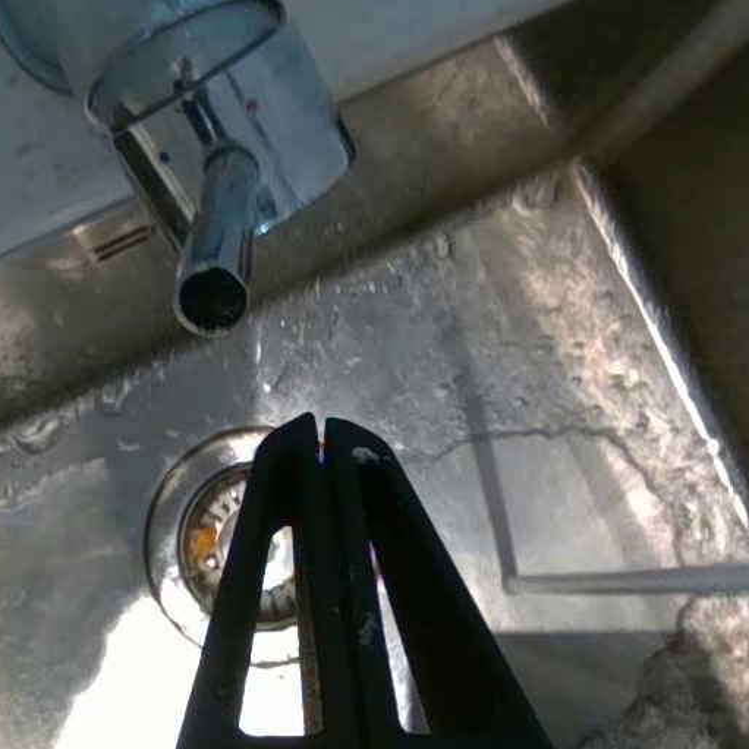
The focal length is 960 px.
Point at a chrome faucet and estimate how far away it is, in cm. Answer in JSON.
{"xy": [144, 24], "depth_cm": 17.1}
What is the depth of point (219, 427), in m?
0.44
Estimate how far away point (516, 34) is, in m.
0.26
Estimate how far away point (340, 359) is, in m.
0.44
